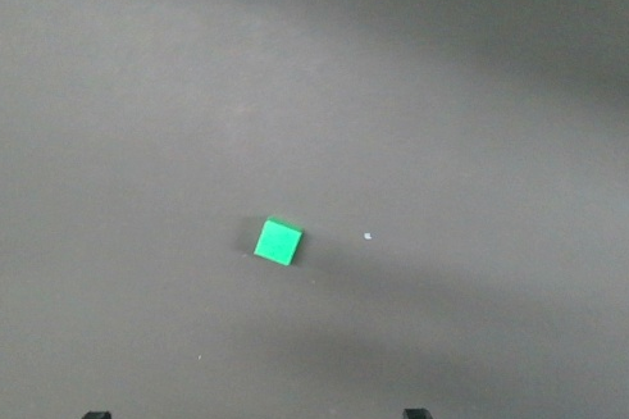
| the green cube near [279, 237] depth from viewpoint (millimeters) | 495 |
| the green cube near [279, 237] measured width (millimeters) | 38 |
